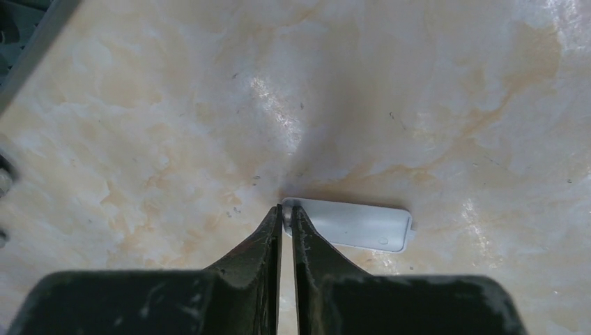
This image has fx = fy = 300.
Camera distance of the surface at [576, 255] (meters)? ~0.124 m
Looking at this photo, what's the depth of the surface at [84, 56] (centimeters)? ~13.3 cm
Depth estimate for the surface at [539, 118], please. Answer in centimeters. ~9.9 cm
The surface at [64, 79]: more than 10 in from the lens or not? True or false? false
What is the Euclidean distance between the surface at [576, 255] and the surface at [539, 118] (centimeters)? ~6.8 cm
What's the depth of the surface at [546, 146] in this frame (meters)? ~0.103 m
